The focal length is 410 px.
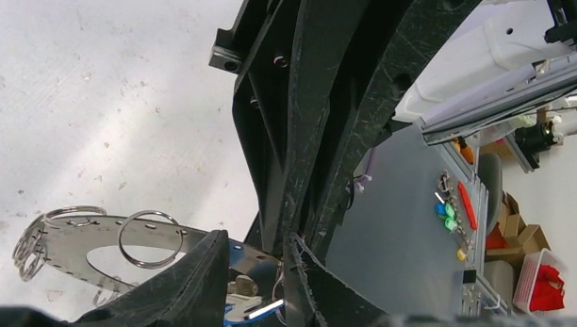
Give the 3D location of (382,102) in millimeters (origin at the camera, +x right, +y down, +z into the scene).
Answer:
(34, -22, 155)

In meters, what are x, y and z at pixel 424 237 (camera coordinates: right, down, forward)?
(0.266, 0.145, 0.802)

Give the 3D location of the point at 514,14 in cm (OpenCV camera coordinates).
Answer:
(22.4, -14.8, 42.5)

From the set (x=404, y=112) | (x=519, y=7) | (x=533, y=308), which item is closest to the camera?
(x=519, y=7)

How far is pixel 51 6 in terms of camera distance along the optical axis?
41.9 cm

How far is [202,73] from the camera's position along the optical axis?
531 millimetres

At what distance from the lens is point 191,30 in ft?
1.778

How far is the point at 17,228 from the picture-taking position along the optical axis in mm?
334

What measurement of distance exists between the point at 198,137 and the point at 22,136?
19.1cm

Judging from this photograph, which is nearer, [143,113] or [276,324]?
[143,113]

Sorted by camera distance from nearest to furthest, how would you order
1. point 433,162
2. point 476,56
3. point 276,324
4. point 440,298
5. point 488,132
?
point 476,56
point 276,324
point 440,298
point 433,162
point 488,132

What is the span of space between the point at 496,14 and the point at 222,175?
0.345 meters

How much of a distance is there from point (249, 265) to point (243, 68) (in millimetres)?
88

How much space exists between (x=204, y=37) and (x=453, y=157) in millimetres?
698

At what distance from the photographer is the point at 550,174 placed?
8.946ft

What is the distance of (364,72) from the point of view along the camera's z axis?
15.3 centimetres

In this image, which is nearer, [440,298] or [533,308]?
[440,298]

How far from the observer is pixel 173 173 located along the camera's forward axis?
0.458m

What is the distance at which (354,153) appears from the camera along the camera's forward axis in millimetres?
158

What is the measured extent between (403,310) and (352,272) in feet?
0.465

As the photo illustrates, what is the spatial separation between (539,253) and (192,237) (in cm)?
242.5

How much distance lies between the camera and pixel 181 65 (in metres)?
0.513

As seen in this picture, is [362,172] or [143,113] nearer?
[143,113]
